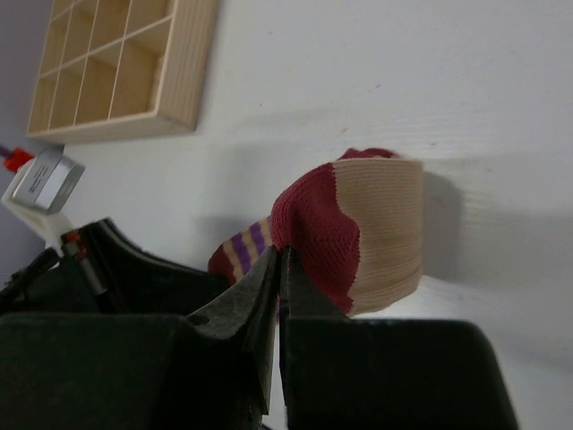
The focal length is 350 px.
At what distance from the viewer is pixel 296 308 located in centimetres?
8.5

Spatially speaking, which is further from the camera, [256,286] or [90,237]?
[90,237]

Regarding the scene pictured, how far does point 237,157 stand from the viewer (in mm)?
354

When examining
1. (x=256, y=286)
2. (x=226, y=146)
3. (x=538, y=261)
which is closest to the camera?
(x=256, y=286)

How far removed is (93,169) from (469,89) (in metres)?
0.545

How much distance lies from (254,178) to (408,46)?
0.559ft

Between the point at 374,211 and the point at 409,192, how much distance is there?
2.6cm

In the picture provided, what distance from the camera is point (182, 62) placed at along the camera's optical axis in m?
0.385

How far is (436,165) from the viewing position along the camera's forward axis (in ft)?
0.770

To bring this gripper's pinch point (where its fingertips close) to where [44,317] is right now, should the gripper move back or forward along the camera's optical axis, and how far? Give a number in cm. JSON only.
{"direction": "back", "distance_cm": 11.4}

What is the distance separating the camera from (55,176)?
23.9cm

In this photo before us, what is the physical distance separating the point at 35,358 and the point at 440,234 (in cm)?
22.7

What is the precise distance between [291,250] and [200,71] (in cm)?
33.6

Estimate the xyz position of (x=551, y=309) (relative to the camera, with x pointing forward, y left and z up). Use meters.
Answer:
(0.187, -0.138, -0.052)

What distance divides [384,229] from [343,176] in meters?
0.034

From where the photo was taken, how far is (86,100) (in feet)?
1.683

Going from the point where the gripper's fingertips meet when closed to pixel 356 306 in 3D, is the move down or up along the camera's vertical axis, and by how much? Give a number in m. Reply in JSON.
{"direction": "down", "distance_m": 0.026}

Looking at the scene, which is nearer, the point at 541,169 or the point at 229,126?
the point at 541,169

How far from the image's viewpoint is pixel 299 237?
144mm

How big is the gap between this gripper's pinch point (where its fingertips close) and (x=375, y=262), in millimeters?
48

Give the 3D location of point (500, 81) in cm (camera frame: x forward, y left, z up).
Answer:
(21.8, -12.9, 8.3)

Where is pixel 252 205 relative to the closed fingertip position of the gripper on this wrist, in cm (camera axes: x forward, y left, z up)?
(18.2, 3.3, 2.6)

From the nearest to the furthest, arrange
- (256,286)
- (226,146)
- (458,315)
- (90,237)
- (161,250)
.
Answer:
(256,286) → (458,315) → (90,237) → (226,146) → (161,250)

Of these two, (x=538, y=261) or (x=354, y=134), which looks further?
(x=354, y=134)

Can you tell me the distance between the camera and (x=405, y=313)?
23.3 centimetres

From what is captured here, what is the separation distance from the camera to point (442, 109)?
0.237 meters

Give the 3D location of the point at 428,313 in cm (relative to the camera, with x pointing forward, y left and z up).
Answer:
(22.4, -8.6, -6.4)
